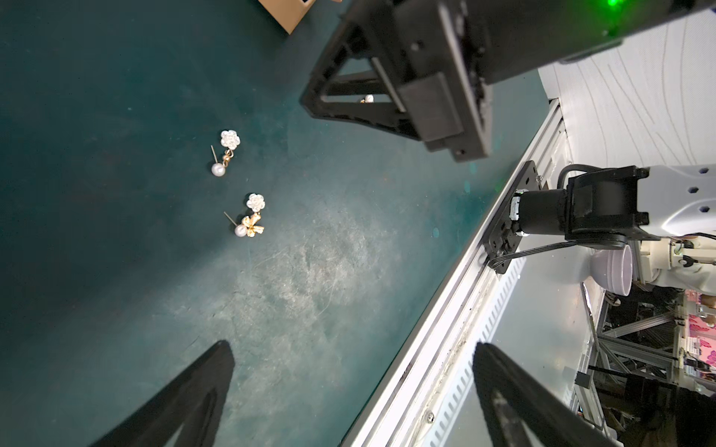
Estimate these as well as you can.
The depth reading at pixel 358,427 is 0.23 meters.
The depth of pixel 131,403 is 0.14 meters.
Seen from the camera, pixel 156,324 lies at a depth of 0.15 meters.
